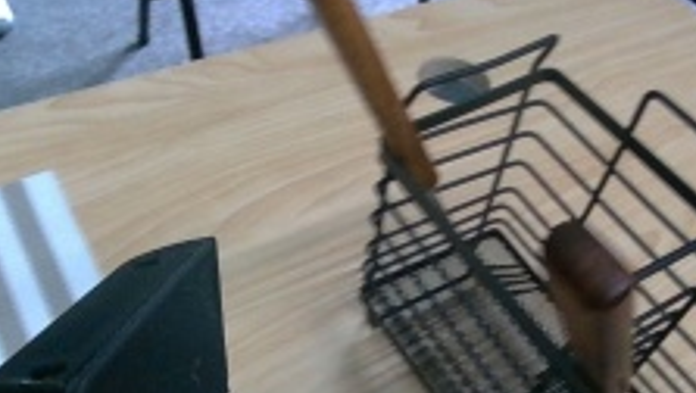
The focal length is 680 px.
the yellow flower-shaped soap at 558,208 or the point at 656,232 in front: No yellow flower-shaped soap in view.
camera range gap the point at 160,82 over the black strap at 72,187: Black strap not visible.
short wooden handle (x, y): 585,307
